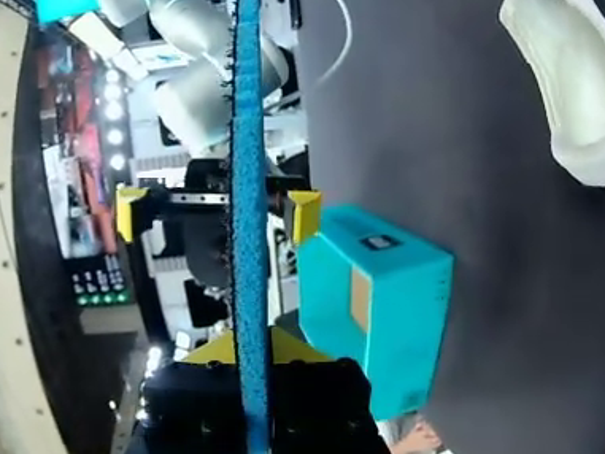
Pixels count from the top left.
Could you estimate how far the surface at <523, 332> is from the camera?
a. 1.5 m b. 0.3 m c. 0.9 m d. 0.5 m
b
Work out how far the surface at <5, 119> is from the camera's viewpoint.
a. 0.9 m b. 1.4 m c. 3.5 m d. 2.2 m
c
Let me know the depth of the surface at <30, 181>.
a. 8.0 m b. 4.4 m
b
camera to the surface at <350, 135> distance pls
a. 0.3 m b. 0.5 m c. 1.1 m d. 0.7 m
d
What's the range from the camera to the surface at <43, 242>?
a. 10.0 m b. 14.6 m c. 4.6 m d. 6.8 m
c
